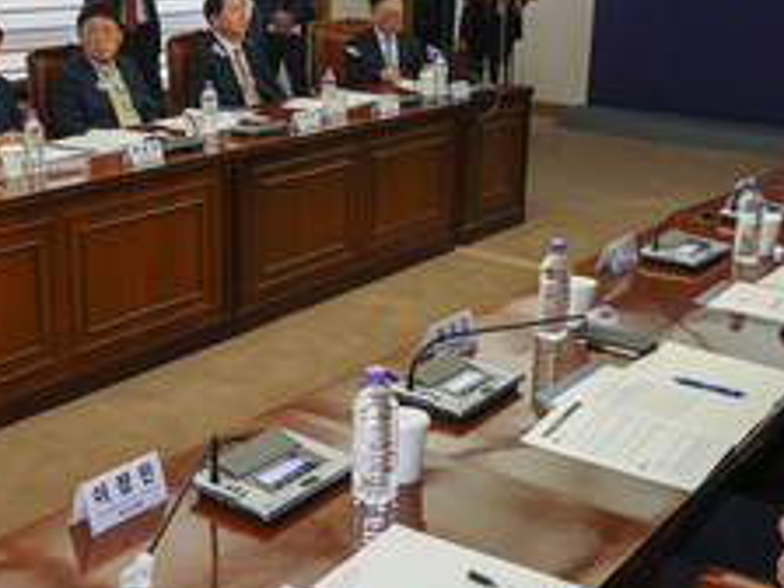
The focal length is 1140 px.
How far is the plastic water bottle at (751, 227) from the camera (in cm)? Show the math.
Edges: (751, 178), (747, 267)
Real span ~ 24.3 cm
Apparent span = sqrt((751 - 747)**2 + (267 - 178)**2) = 89 px
Depth = focal length * real span / apparent span = 1140 * 24.3 / 89 = 311.3 cm
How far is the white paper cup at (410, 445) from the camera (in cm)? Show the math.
Edges: (412, 407), (410, 484)
Real span ~ 12.1 cm
Apparent span = sqrt((412 - 410)**2 + (484 - 407)**2) = 77 px
Depth = focal length * real span / apparent span = 1140 * 12.1 / 77 = 179.1 cm
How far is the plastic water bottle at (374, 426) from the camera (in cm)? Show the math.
Edges: (374, 364), (374, 504)
Real span ~ 21.3 cm
Apparent span = 504 - 364 = 140 px
Depth = focal length * real span / apparent span = 1140 * 21.3 / 140 = 173.4 cm
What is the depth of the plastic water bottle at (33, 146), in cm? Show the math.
Edges: (33, 109), (36, 175)
Real span ~ 21.7 cm
Apparent span = sqrt((36 - 33)**2 + (175 - 109)**2) = 66 px
Depth = focal length * real span / apparent span = 1140 * 21.7 / 66 = 374.8 cm
